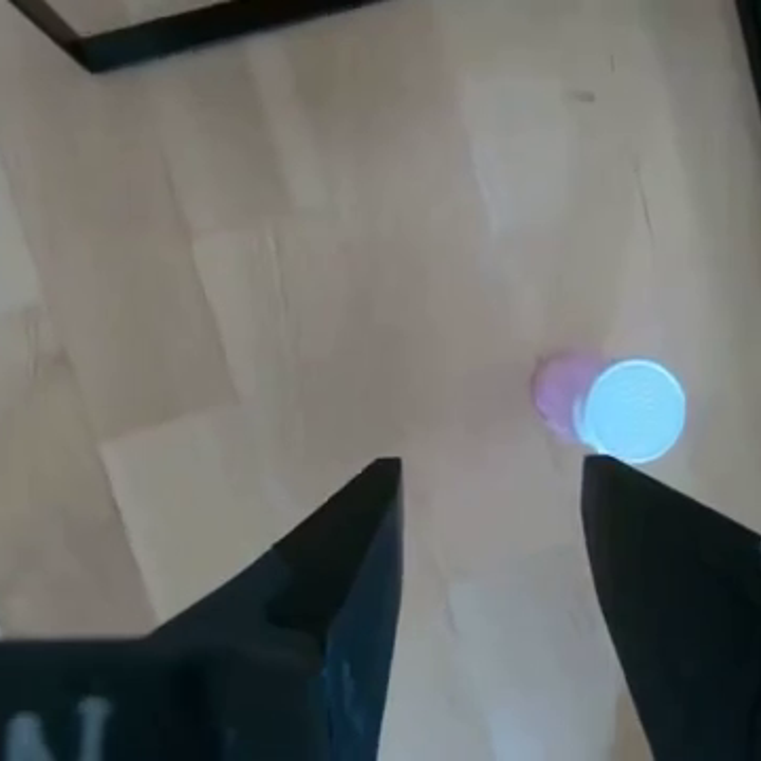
So how far away from us is the lone pink bottle seen at (618, 409) in this picture (mm)? Leave out the unit.
170
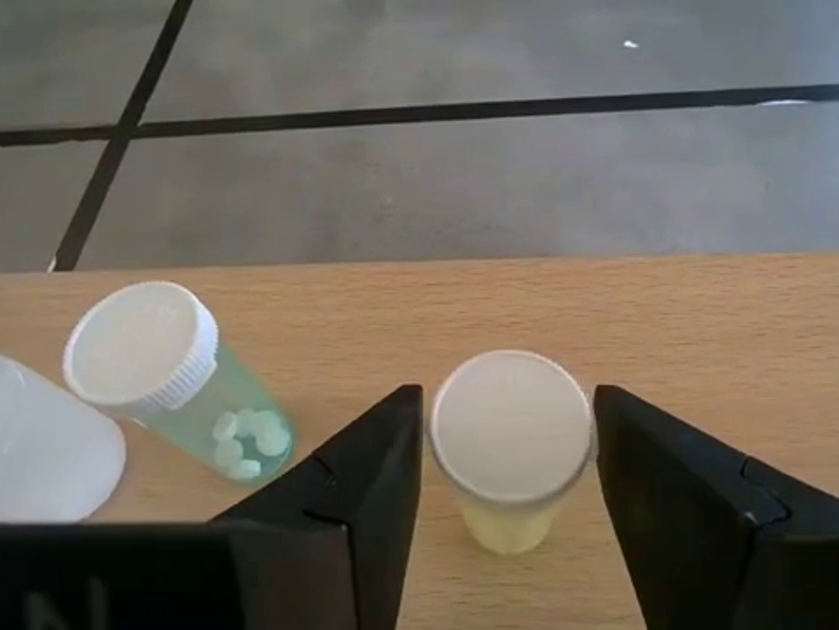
So how far away from us is the green bottle seen at (177, 378) in this picture (mm)? Leave out the unit.
101
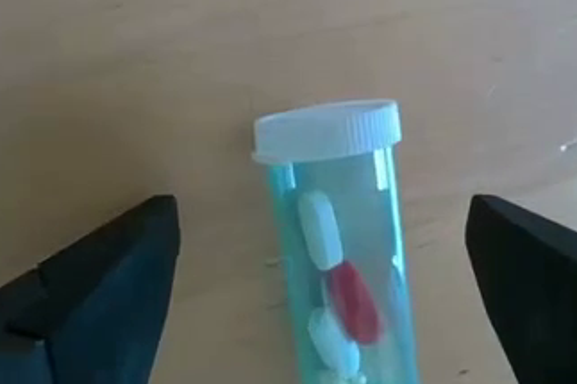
So how far away from us is the teal medicine bottle seen at (338, 279) in this picture (mm)? Leave out the unit.
111
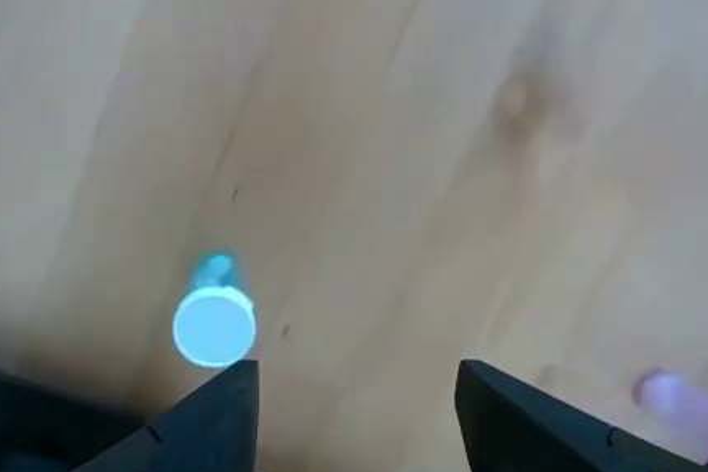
So how far away from us is the white-topped bottle seen at (217, 326) in this picture (mm)? Leave out the unit.
173
